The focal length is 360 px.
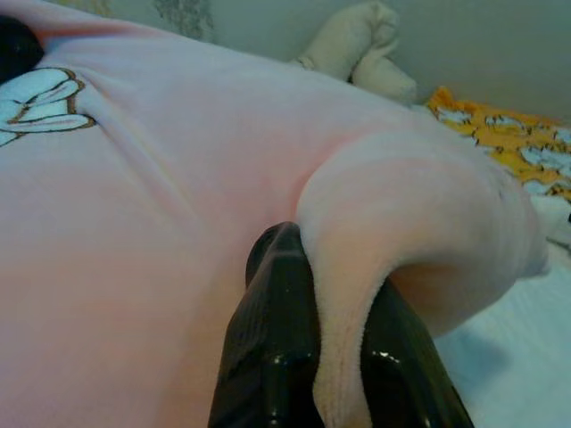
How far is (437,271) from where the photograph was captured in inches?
3.15

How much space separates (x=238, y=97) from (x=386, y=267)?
0.338 feet

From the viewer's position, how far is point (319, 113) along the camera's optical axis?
0.427 ft

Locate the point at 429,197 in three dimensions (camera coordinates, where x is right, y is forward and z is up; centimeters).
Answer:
(3.2, 8.1, 0.3)

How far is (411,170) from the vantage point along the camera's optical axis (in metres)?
0.090

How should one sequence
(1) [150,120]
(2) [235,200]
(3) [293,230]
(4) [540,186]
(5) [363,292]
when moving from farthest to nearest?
(4) [540,186]
(1) [150,120]
(2) [235,200]
(3) [293,230]
(5) [363,292]

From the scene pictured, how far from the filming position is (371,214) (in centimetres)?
7.2

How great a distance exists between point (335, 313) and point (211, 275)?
0.161ft

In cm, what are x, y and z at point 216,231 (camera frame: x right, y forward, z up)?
(-2.1, 11.1, -0.6)

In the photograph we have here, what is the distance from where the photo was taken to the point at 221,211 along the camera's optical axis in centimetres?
11.6

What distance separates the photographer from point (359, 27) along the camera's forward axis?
1.077m

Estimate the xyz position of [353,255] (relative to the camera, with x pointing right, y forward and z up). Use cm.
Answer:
(1.2, 6.5, -0.8)

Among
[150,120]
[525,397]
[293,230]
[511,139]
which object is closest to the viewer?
[293,230]

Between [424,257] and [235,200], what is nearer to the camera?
[424,257]

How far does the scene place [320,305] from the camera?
6.2cm

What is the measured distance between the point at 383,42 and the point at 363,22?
85 millimetres

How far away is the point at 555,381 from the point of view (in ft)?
1.072

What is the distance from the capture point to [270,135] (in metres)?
0.130

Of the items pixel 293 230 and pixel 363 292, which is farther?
pixel 293 230

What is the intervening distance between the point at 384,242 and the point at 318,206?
0.021 m

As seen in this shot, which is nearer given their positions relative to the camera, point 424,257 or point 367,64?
point 424,257

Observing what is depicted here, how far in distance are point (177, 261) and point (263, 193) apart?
0.112ft

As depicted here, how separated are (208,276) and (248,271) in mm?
17
